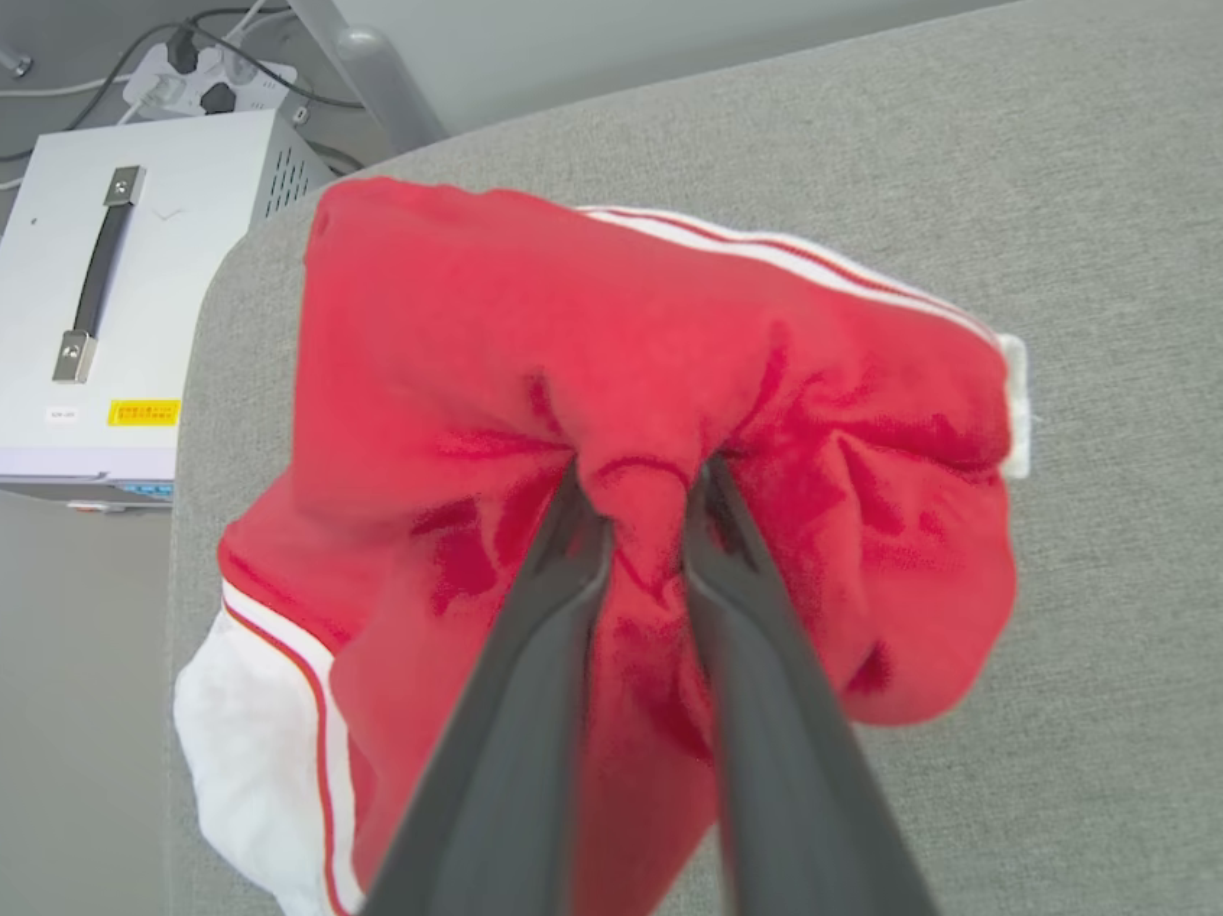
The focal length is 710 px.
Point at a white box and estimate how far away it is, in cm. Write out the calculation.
Pixel: (116, 301)
Opposite edges: (50, 491), (200, 117)
Size in the image = sqrt((200 - 50)**2 + (491 - 117)**2) = 403 px
Physical size ~ 35.3 cm
Distance from the camera = focal length * physical size / size in the image = 710 * 35.3 / 403 = 62.2 cm
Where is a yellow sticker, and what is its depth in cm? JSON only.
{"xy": [145, 412], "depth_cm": 54.6}
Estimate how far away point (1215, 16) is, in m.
0.286
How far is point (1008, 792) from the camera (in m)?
0.206
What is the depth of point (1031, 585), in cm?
22.0
